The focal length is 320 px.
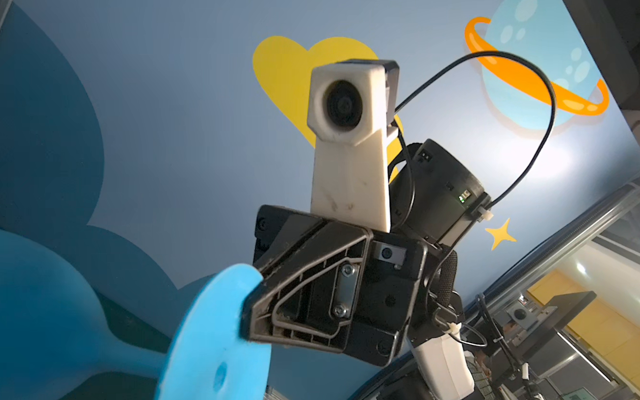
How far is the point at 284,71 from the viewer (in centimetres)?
61.8

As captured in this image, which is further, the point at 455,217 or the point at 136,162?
the point at 136,162

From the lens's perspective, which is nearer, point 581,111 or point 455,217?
point 455,217

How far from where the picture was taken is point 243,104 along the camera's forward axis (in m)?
0.628

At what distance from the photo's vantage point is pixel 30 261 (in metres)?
0.123

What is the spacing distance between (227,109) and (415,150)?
17.73 inches

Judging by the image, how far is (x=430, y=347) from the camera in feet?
1.033

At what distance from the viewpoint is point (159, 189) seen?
66.1cm

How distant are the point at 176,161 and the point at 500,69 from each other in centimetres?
61.4

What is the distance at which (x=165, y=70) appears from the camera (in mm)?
608

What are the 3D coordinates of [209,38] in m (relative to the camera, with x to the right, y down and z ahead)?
(-0.184, -0.242, 0.599)

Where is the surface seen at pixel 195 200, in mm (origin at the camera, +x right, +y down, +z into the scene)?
(-254, 7, 669)

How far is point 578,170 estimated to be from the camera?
2.262ft

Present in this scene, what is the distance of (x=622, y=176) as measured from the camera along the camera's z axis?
69.7 cm

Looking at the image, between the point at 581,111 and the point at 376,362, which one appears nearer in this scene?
the point at 376,362

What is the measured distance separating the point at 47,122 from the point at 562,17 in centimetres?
91.4

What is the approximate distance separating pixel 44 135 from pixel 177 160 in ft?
0.777

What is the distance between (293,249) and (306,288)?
0.019 metres

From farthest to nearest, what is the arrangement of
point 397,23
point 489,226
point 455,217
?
point 489,226 → point 397,23 → point 455,217

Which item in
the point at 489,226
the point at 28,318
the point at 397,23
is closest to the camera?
the point at 28,318

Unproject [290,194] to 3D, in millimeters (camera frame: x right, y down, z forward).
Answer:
(-61, -3, 675)

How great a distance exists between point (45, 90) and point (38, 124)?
6.1cm

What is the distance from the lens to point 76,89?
608 millimetres
